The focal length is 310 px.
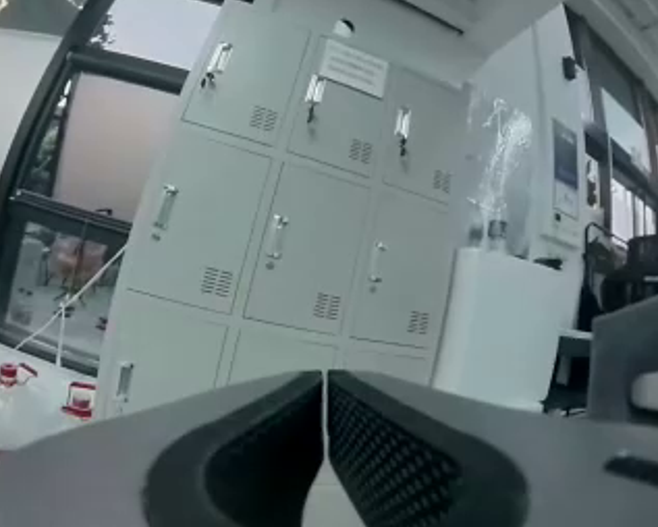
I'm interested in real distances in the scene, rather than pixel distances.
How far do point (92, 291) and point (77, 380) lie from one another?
42.3cm

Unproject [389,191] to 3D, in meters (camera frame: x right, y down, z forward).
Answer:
(0.175, -0.204, 0.873)

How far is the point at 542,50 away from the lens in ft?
5.585

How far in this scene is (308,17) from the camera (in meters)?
1.240

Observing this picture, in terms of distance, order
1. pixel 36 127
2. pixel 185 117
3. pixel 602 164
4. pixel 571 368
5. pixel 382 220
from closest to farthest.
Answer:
pixel 185 117 → pixel 382 220 → pixel 36 127 → pixel 571 368 → pixel 602 164

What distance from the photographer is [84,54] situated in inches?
44.15

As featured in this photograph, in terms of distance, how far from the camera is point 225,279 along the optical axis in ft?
2.445

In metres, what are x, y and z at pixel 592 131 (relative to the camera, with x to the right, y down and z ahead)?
(2.130, -0.969, 1.938)

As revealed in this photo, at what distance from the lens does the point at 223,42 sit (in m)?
0.718

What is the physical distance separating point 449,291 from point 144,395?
2.926 ft

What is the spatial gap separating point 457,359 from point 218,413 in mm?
947

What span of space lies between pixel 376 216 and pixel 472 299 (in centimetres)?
37.9

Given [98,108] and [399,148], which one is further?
[98,108]

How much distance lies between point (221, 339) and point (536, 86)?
2316 millimetres

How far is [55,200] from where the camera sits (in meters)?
1.168

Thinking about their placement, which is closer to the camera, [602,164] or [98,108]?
[98,108]

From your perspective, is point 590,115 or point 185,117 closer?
point 185,117

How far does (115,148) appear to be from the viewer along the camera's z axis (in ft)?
4.143

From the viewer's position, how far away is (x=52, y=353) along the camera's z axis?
1241 millimetres

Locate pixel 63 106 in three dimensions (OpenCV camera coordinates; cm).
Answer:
(-136.9, -75.5, 116.5)

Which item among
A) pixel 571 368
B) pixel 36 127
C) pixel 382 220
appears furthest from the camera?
pixel 571 368

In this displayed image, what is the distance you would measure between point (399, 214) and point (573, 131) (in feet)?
6.252

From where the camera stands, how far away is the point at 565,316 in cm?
172.3
